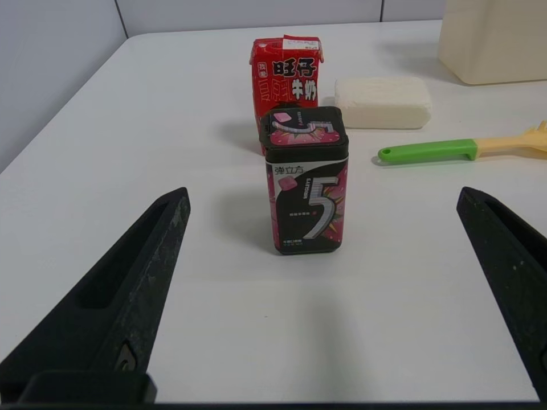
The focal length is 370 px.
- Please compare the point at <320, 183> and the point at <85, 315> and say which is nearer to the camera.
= point at <85, 315>
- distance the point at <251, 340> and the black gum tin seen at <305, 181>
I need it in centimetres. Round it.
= 8
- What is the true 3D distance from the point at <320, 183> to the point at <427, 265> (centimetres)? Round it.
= 8
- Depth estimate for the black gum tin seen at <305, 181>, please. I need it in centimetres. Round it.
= 18
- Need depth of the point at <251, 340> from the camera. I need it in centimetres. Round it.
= 18
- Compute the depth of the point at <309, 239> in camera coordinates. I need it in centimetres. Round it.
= 21
